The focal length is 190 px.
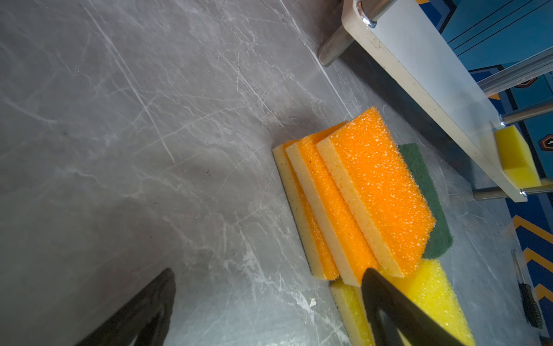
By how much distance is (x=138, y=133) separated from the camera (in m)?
0.14

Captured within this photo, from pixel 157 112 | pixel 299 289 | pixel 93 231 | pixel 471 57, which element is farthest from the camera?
pixel 471 57

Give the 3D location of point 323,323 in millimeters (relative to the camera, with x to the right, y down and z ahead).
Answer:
(48, 125, 169)

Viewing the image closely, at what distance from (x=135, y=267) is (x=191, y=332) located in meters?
0.05

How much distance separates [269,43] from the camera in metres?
0.22

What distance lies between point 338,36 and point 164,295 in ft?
0.92

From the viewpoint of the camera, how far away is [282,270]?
16.2 cm

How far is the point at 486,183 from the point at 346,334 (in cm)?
56.9

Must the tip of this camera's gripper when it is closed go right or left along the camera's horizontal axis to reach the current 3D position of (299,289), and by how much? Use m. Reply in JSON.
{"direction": "right", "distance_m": 0.027}

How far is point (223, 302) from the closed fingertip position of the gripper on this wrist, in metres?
0.06

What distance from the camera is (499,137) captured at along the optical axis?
372mm

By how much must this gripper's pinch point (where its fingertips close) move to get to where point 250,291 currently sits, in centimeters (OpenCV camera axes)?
(-1.3, 3.5, 5.2)

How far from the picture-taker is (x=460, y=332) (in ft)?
0.49

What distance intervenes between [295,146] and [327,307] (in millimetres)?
139

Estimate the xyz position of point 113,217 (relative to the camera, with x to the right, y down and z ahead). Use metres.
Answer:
(-0.094, 0.027, 0.117)

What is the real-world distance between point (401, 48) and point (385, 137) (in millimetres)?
147

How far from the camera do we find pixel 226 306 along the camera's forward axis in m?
0.14

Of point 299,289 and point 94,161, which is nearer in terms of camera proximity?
point 94,161

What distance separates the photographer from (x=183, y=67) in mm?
163

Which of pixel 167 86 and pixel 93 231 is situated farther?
pixel 167 86

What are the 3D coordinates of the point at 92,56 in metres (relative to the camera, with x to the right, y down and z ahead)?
(-0.121, -0.072, 0.132)

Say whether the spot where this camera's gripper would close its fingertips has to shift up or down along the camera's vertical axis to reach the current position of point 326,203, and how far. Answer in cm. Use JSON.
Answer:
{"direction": "up", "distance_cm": 2.6}

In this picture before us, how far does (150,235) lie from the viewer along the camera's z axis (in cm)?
12.4

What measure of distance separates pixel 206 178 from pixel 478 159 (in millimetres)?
424

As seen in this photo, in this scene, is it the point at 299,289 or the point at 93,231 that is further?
the point at 299,289

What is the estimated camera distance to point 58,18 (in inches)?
5.02

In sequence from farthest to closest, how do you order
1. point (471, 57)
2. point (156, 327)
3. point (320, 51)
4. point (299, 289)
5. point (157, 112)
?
point (471, 57) → point (320, 51) → point (299, 289) → point (157, 112) → point (156, 327)
